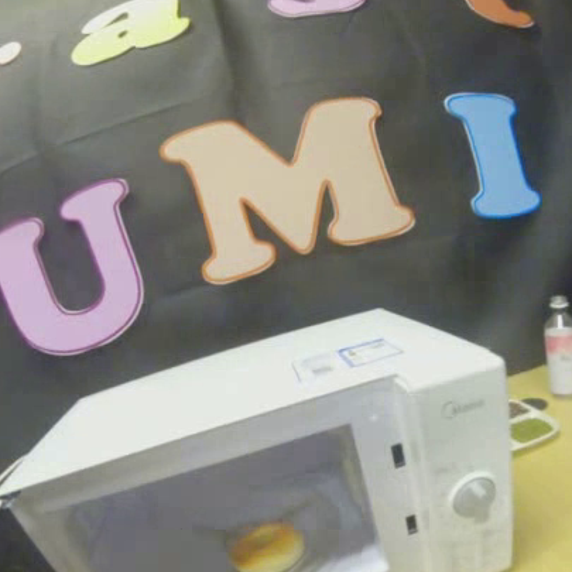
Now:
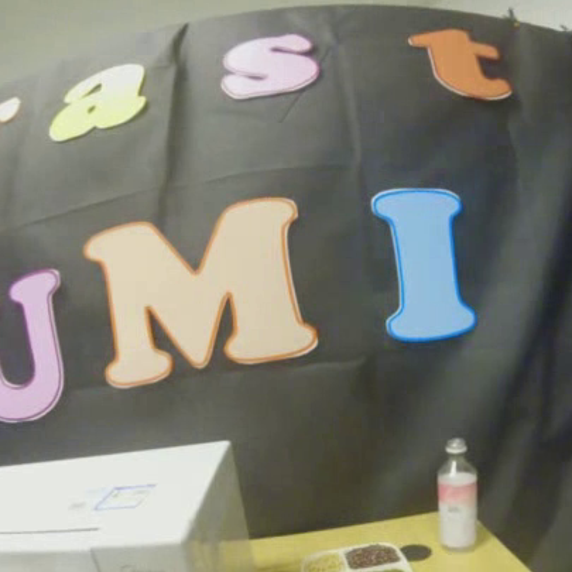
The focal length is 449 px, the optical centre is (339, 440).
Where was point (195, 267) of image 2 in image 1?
[289, 158]
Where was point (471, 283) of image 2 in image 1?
[532, 171]
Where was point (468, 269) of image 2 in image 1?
[528, 160]
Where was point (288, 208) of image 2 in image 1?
[371, 106]
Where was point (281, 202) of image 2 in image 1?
[363, 101]
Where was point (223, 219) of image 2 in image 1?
[310, 115]
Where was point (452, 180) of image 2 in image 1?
[504, 88]
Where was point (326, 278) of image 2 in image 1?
[413, 167]
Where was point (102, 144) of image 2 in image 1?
[146, 61]
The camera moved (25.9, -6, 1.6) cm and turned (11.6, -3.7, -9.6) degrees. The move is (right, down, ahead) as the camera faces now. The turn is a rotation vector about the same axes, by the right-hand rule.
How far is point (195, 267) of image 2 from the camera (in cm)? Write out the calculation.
In image 1: (289, 158)
Lens distortion: too large to triangulate
Depth ≈ 63.9 cm
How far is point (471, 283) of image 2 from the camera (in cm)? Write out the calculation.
In image 1: (532, 171)
Lens distortion: too large to triangulate
Depth ≈ 68.8 cm
